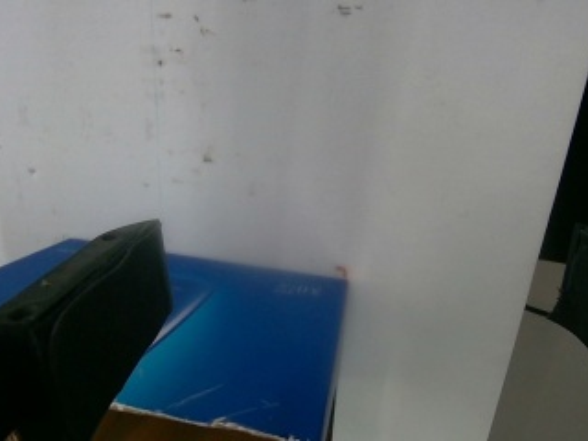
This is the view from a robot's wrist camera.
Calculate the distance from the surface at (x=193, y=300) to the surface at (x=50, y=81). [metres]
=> 0.204 m.
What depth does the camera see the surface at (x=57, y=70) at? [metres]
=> 0.314 m.
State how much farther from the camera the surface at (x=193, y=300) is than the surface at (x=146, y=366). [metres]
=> 0.065 m.
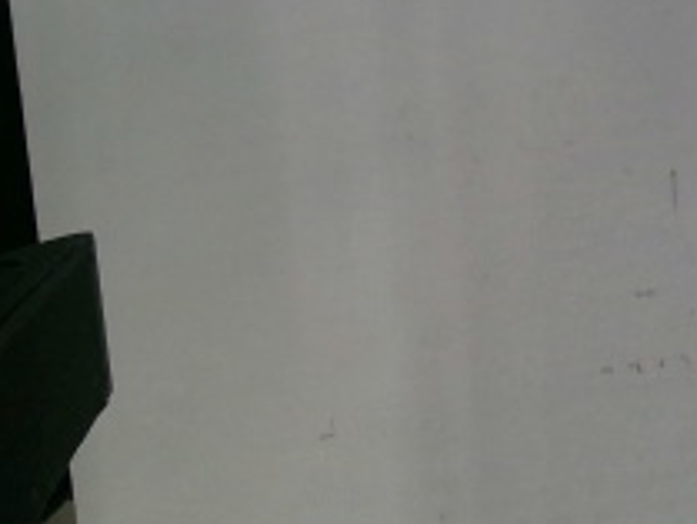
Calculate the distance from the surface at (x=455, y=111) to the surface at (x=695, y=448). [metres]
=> 0.155 m.
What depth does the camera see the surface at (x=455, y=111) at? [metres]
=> 0.264 m.
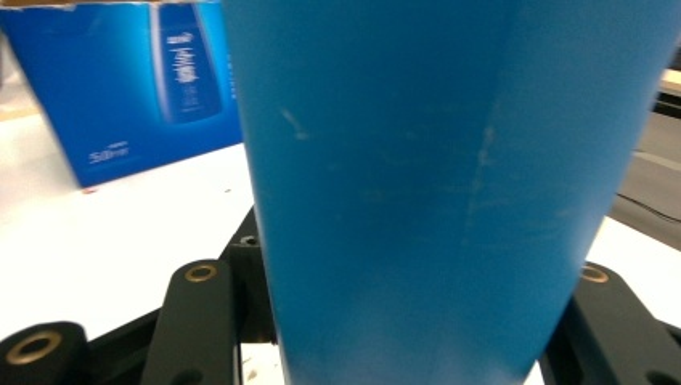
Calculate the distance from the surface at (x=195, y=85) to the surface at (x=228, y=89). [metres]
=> 0.038 m.
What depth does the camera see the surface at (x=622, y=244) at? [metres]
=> 0.332 m.
